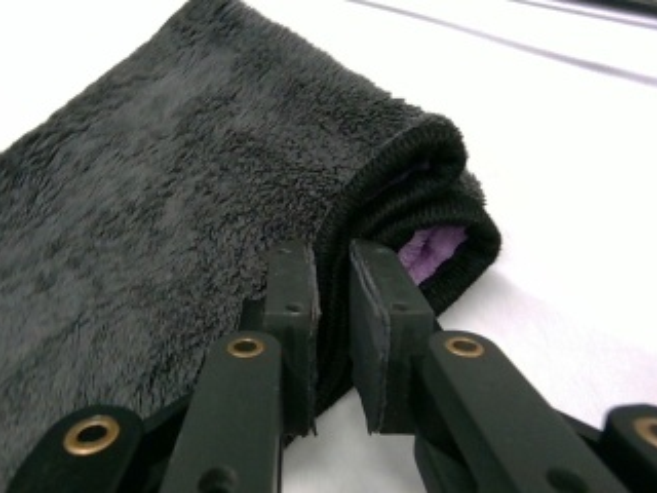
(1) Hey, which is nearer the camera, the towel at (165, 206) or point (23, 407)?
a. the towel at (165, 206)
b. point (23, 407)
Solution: b.
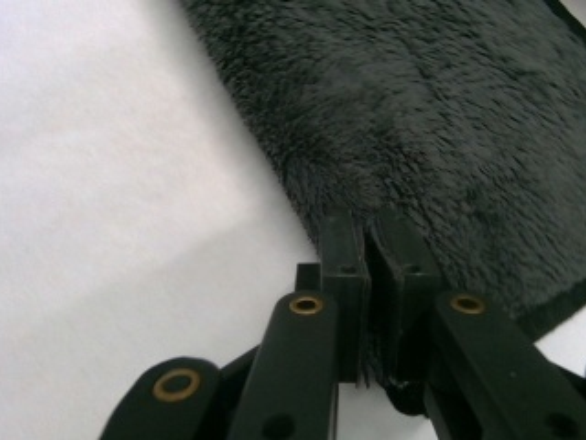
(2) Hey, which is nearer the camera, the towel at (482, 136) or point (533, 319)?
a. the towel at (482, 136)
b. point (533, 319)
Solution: b.
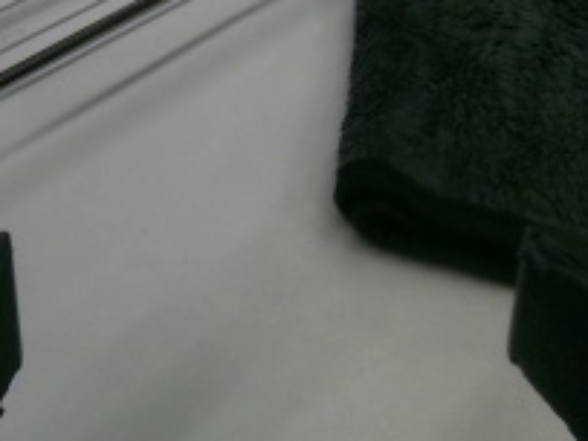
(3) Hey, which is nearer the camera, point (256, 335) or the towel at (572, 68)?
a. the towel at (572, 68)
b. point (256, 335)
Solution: b.
